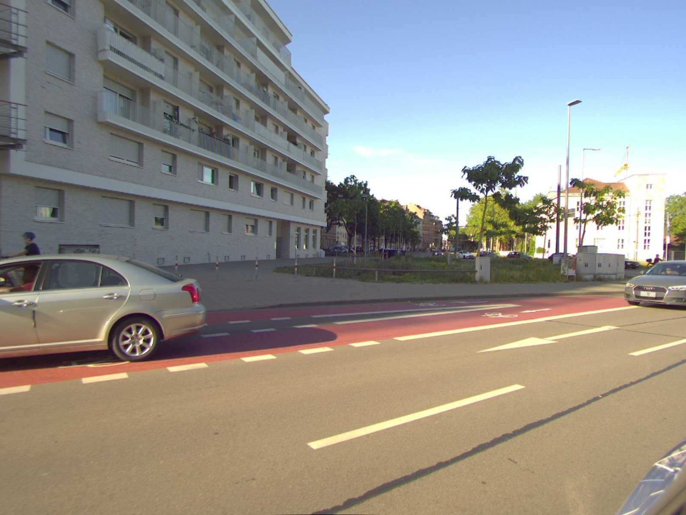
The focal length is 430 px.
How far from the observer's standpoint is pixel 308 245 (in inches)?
1953

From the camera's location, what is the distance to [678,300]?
41.1 ft

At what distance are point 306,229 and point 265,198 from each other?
1311 centimetres

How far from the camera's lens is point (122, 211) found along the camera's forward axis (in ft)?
72.3

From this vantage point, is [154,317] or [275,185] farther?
[275,185]

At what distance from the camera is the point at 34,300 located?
5334 millimetres

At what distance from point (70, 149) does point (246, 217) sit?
57.5ft

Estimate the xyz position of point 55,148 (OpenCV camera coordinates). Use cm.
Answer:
(-1213, -442, 1748)

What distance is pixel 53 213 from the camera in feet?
61.2

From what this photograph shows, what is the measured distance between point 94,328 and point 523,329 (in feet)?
25.1

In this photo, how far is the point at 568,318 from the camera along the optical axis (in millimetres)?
10475

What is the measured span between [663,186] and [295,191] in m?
73.6

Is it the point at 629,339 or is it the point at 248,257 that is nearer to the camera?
the point at 629,339

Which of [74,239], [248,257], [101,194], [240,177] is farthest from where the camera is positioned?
[248,257]

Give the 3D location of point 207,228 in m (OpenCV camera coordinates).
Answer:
(-9.53, -1.95, 29.55)

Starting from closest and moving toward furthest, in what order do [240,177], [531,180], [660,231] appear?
[531,180], [240,177], [660,231]

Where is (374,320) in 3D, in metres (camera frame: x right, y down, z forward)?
(0.71, 1.37, 9.58)

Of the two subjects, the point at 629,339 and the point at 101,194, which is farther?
the point at 101,194

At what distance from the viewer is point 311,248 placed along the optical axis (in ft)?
165

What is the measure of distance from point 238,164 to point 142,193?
977 cm

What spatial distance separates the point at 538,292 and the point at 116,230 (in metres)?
19.8

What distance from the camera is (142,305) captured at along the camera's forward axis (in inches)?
232

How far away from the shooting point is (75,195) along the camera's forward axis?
62.3 feet
